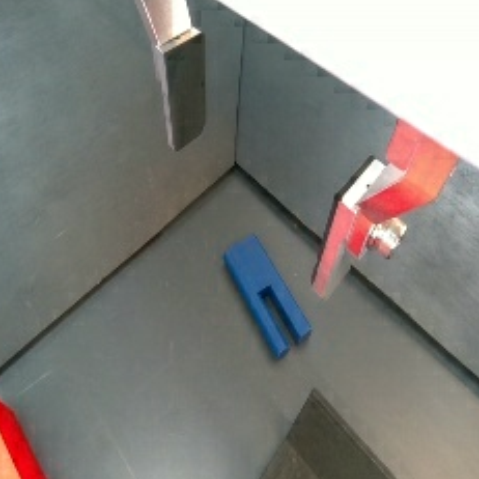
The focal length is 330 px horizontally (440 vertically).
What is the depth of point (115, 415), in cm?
27.7
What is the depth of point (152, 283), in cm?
33.9
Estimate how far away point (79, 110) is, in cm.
31.2
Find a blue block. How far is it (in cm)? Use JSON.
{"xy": [251, 268], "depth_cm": 32.9}
